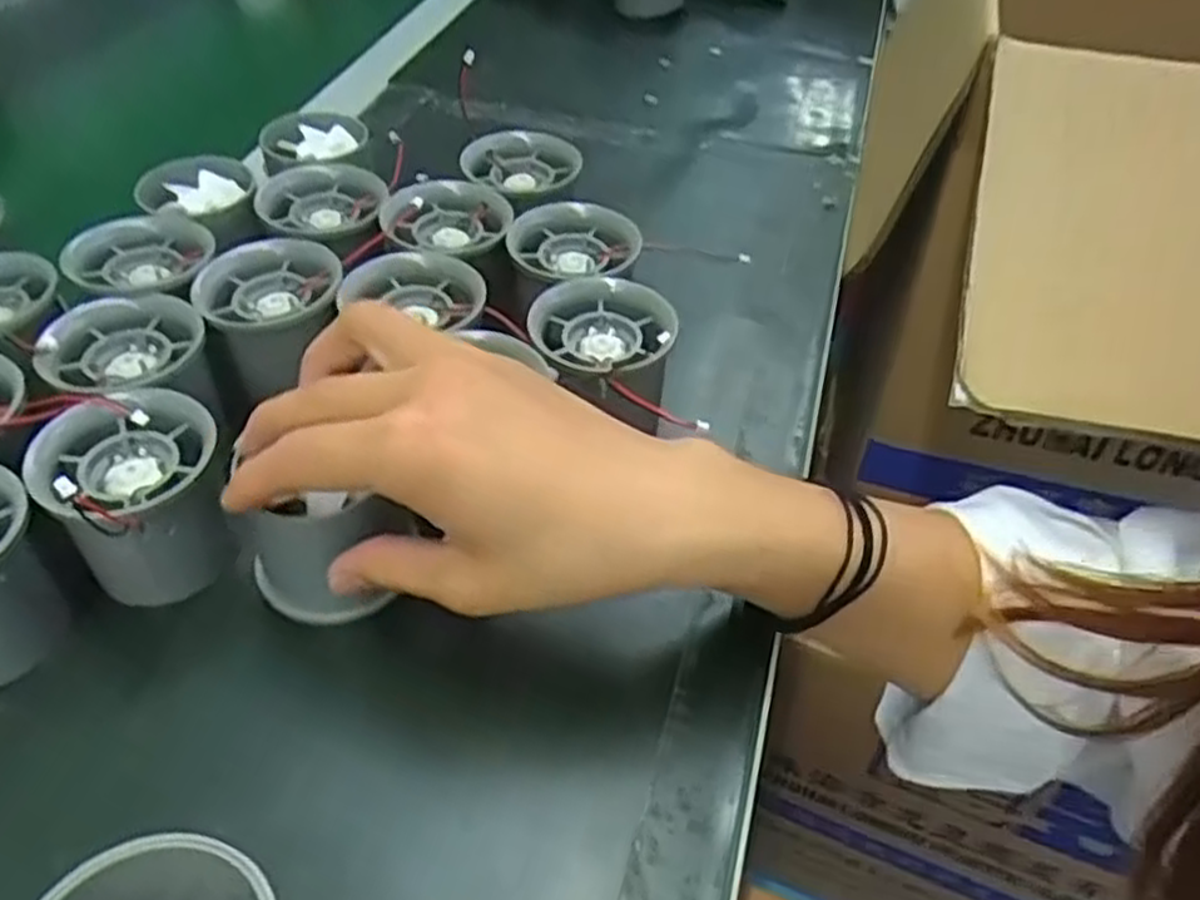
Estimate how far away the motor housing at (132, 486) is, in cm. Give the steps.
Edge pixels: (131, 390), (131, 606)
Real size ≈ 7.2 cm
Size in the image = 606 - 390 = 216 px
Focal length ≈ 920 px
Depth = focal length * real size / size in the image = 920 * 7.2 / 216 = 30.7 cm
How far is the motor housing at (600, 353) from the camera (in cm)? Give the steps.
Edge pixels: (621, 277), (621, 420)
Real size ≈ 5.4 cm
Size in the image = 420 - 277 = 143 px
Depth = focal length * real size / size in the image = 920 * 5.4 / 143 = 34.7 cm
